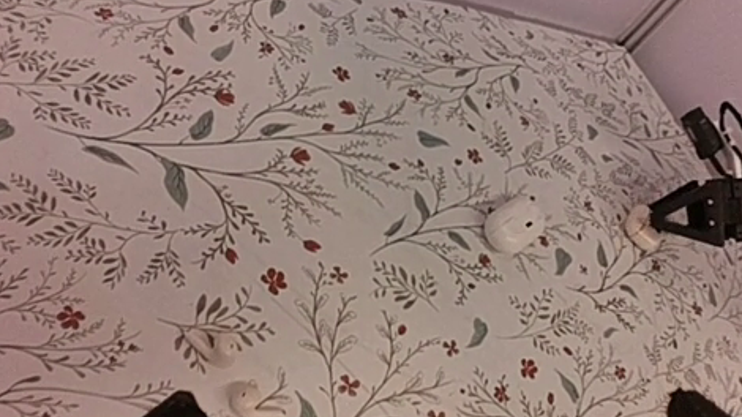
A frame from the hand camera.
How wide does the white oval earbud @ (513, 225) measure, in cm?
3.9 cm
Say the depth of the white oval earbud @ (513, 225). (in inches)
17.0 in
